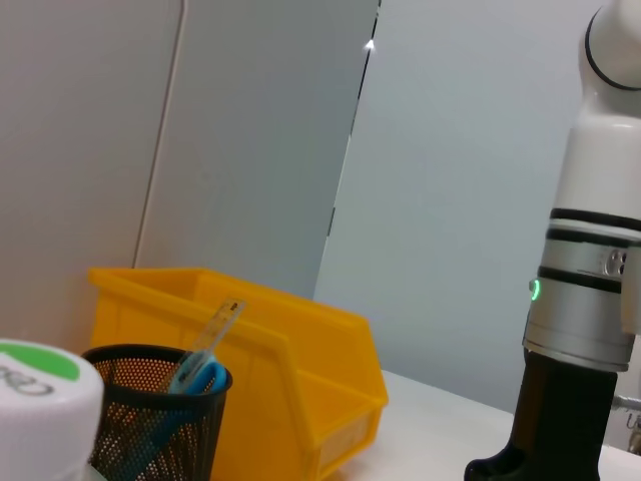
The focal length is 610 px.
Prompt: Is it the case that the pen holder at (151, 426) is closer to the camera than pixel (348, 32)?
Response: yes

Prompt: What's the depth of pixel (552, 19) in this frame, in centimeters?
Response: Around 84.2 centimeters.

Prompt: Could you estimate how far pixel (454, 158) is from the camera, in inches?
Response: Approximately 34.5 inches.

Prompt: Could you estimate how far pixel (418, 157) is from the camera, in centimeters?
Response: Around 88.6 centimeters.

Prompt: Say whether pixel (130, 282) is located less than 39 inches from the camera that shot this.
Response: yes

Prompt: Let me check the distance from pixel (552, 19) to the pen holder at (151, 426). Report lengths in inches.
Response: Best guess: 30.8 inches.

